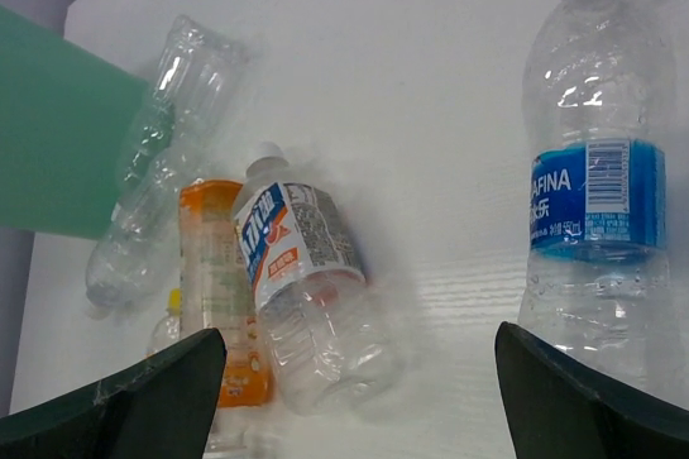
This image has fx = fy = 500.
lateral correction for the bottle at (599,66): right
end effector approach distance the bottle at (599,66): 0.115 m
